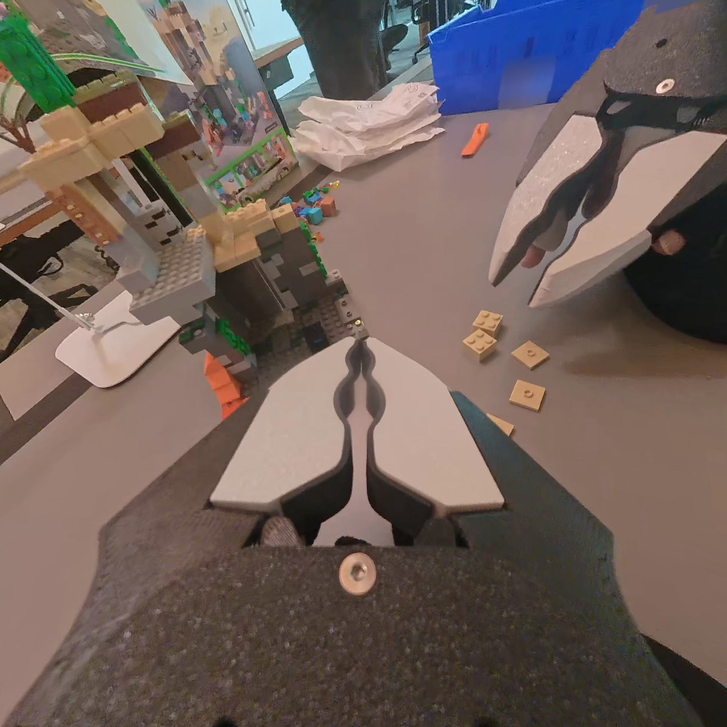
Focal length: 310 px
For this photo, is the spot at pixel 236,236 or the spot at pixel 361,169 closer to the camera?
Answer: the spot at pixel 236,236
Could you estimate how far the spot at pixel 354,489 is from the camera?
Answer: 0.182 m
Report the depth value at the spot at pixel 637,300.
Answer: 0.207 m
